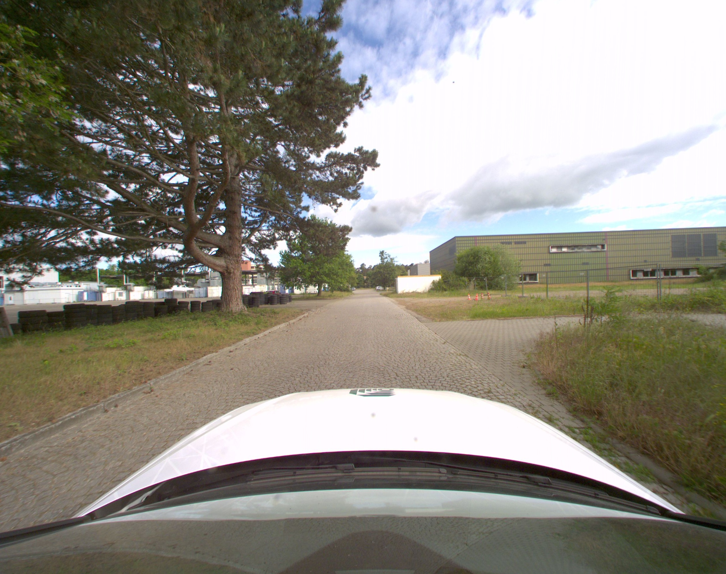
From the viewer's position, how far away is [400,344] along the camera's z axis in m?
6.97

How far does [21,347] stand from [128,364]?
4.59m

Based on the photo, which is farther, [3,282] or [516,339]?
[3,282]

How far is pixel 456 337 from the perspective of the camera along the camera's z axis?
25.5ft

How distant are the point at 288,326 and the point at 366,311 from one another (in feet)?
19.1

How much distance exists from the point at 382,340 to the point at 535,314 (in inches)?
296

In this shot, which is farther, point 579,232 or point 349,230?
point 579,232

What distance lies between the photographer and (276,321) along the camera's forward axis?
1204 centimetres

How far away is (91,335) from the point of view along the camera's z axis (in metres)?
8.20

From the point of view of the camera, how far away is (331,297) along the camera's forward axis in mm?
38198

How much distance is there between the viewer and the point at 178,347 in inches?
256

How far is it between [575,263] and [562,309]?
51622mm

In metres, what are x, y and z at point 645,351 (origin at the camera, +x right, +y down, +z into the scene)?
(4.80, 1.12, 4.70)

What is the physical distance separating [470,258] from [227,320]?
3390cm

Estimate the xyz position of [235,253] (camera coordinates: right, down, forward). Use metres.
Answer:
(-6.51, -1.52, 13.29)

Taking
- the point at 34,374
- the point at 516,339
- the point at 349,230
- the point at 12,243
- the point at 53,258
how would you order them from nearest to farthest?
1. the point at 34,374
2. the point at 516,339
3. the point at 12,243
4. the point at 53,258
5. the point at 349,230

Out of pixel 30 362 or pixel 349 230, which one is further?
pixel 349 230

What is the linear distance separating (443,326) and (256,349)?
6296mm

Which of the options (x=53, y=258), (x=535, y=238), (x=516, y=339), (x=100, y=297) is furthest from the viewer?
(x=100, y=297)

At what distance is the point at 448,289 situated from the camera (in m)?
36.6

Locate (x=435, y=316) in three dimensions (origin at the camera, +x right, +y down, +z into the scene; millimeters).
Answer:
(3214, 1444, 12911)

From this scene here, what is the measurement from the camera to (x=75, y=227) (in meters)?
8.78

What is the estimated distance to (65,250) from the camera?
10.4 m
